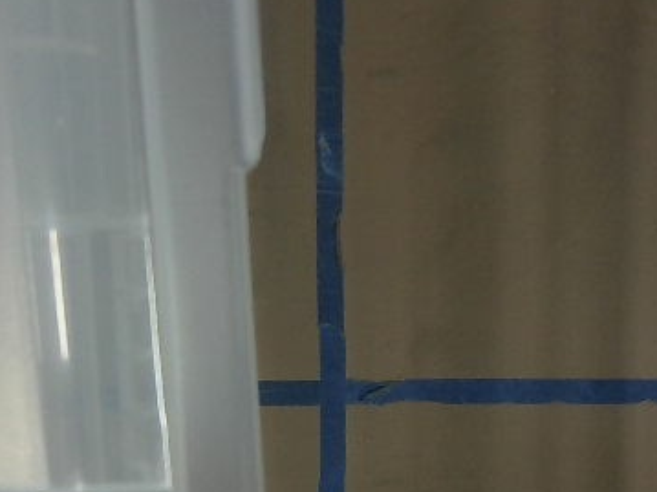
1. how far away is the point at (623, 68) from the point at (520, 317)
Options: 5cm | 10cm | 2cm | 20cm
10cm
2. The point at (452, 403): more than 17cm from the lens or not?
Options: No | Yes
Yes
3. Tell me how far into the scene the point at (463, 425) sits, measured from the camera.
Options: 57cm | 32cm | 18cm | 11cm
32cm
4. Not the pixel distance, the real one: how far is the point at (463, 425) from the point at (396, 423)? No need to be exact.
3cm
